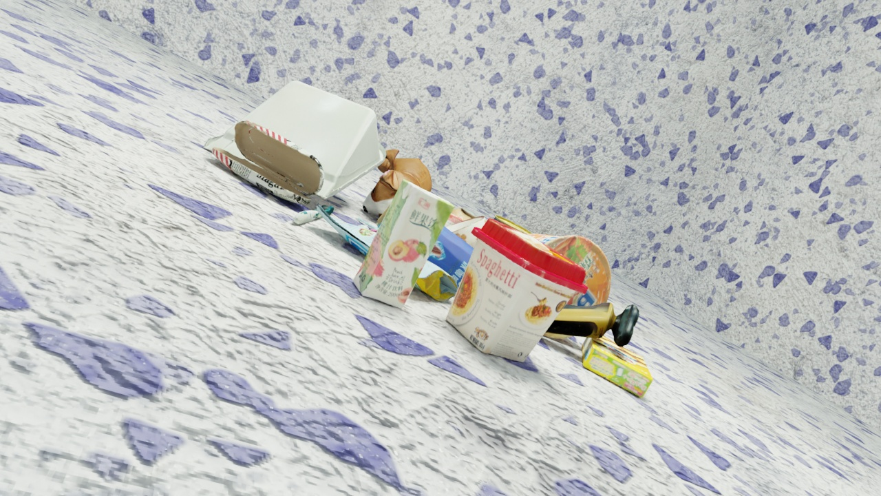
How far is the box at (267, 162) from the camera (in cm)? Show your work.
Edges: (214, 146), (307, 204)
Physical size ≈ 15.4 cm
Size in the image = √((307 - 214)² + (204 - 146)²) = 110 px
Focal length ≈ 630 px
Distance = focal length · physical size / size in the image = 630 · 15.4 / 110 = 88.2 cm
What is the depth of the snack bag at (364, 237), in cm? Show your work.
Edges: (317, 207), (454, 294)
Physical size ≈ 20.6 cm
Size in the image = √((454 - 317)² + (294 - 207)²) = 162 px
Distance = focal length · physical size / size in the image = 630 · 20.6 / 162 = 80.1 cm
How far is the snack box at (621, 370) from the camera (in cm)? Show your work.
Edges: (583, 345), (651, 383)
Physical size ≈ 10.9 cm
Size in the image = √((651 - 583)² + (383 - 345)²) = 78 px
Distance = focal length · physical size / size in the image = 630 · 10.9 / 78 = 88.0 cm
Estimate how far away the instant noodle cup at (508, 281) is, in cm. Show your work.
Edges: (473, 228), (583, 292)
Physical size ≈ 14.0 cm
Size in the image = √((583 - 473)² + (292 - 228)²) = 127 px
Distance = focal length · physical size / size in the image = 630 · 14.0 / 127 = 69.4 cm
